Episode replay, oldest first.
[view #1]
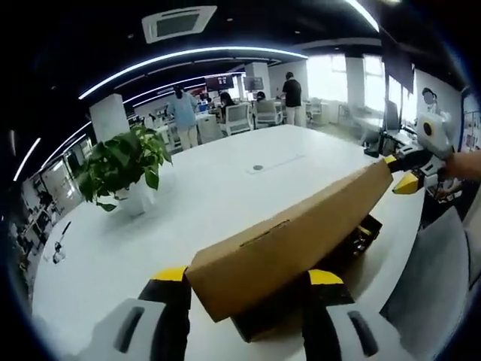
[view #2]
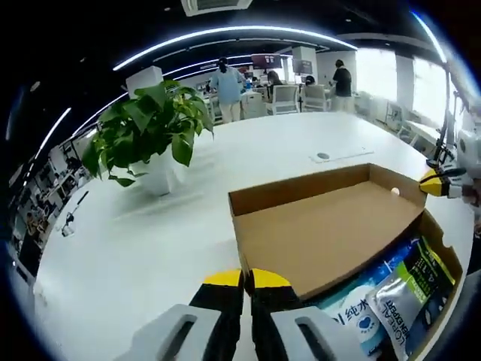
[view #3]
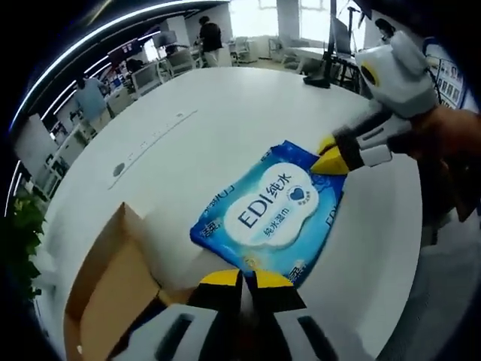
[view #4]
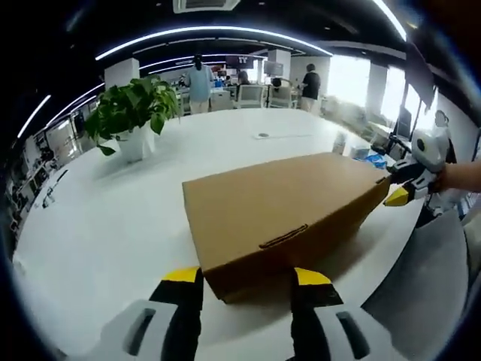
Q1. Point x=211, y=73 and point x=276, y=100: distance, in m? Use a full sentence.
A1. Point x=276, y=100 lies at a distance from point x=211, y=73 of about 1.46 m.

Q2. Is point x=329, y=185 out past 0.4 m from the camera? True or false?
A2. False

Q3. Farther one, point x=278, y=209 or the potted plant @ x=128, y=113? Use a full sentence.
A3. Seen from the camera, of point x=278, y=209 and the potted plant @ x=128, y=113 the further one is the potted plant @ x=128, y=113.

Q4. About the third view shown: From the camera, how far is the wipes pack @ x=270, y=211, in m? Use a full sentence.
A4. Along the camera's viewing axis, the wipes pack @ x=270, y=211 is 0.15 m out.

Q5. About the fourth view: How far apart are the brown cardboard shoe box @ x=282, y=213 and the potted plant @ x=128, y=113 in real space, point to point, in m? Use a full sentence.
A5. The estimated distance from the potted plant @ x=128, y=113 to the brown cardboard shoe box @ x=282, y=213 is 0.48 m.

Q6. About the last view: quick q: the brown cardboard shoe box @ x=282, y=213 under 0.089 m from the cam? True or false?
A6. False

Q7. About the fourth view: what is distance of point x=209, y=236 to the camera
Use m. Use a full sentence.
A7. The camera is separated from point x=209, y=236 by 0.11 m.

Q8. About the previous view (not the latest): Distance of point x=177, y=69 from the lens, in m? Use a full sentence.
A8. Point x=177, y=69 has a depth from the camera of 1.92 m.

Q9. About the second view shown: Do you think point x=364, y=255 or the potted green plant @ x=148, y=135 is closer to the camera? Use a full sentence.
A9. Weighing point x=364, y=255 against the potted green plant @ x=148, y=135 for camera distance, the nearer is point x=364, y=255.

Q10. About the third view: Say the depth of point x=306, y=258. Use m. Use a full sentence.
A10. The estimated depth of point x=306, y=258 from the camera is 0.13 m.

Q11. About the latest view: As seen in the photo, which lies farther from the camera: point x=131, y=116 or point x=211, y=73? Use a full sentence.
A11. From the camera's viewpoint, the farther of point x=131, y=116 and point x=211, y=73 is point x=211, y=73.

